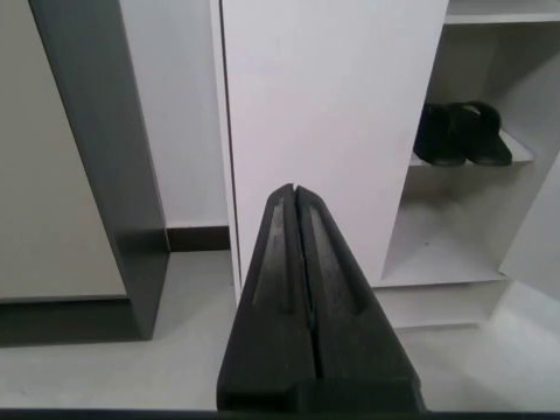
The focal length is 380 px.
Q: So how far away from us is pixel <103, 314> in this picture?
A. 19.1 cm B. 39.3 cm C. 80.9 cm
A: C
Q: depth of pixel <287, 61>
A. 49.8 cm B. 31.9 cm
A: A
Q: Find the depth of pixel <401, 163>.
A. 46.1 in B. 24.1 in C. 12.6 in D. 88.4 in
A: B
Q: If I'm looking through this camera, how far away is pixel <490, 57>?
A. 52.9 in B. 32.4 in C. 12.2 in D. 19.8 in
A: B
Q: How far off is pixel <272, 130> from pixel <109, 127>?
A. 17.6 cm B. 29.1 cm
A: B
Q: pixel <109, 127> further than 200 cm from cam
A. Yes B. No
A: B
